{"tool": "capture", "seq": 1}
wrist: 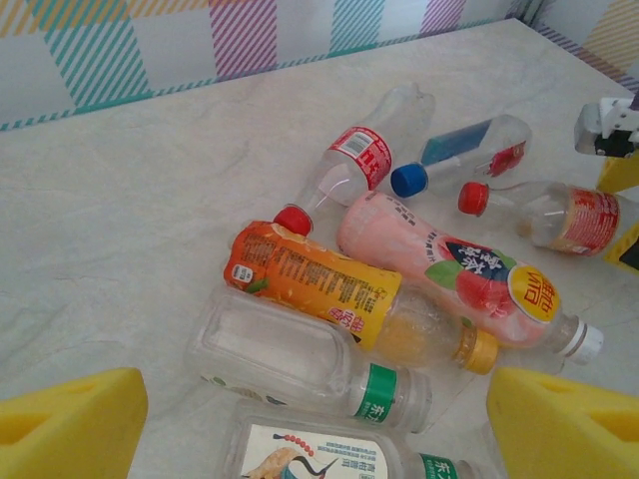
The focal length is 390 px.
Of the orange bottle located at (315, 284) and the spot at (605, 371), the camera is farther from the spot at (605, 371).
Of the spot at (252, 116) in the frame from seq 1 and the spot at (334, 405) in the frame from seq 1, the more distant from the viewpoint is the spot at (252, 116) in the frame from seq 1.
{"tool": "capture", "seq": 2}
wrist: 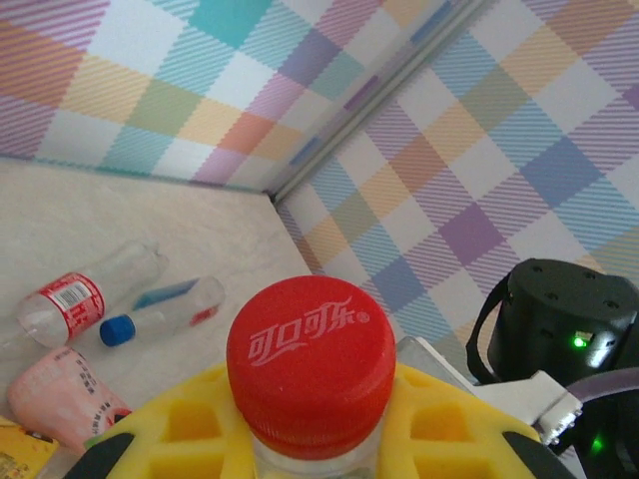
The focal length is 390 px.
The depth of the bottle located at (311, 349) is 65mm.
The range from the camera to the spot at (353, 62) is 708mm.
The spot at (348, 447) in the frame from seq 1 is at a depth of 215mm.
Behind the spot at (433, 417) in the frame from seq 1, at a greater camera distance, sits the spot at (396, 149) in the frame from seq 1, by 100mm.
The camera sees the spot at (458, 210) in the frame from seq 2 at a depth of 740mm.
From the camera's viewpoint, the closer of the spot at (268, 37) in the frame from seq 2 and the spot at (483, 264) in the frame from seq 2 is the spot at (268, 37) in the frame from seq 2.
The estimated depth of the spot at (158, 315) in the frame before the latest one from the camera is 308mm.
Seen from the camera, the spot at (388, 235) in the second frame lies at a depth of 817mm.
